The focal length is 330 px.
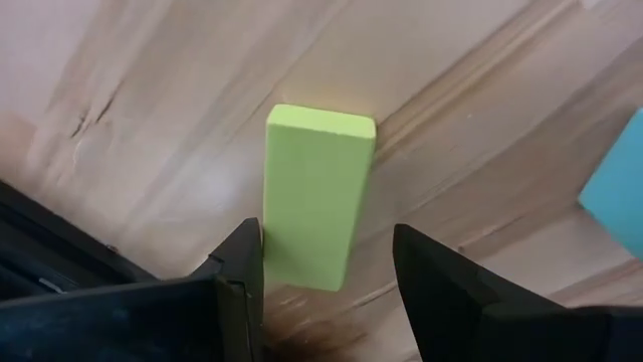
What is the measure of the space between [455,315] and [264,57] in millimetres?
75

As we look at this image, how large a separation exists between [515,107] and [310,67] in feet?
0.179

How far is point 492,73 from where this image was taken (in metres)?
0.081

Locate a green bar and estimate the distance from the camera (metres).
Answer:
(316, 196), 0.094 metres

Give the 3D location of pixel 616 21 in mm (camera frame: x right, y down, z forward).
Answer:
(66, -37, 73)

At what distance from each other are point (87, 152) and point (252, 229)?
0.063 meters

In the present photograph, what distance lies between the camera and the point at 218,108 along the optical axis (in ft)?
0.302

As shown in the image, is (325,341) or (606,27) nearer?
(606,27)

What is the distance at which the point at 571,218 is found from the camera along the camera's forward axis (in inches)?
4.02

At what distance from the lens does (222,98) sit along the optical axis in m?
0.090

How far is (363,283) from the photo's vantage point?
5.05 inches

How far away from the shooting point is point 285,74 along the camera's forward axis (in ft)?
0.280

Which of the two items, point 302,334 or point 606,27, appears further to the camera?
point 302,334

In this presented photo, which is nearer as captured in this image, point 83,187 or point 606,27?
point 606,27

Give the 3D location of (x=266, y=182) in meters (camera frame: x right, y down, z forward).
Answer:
(-0.016, 0.000, 0.094)

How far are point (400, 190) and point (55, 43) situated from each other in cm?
10.5

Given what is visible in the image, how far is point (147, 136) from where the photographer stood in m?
0.099

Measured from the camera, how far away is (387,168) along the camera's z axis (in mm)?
99
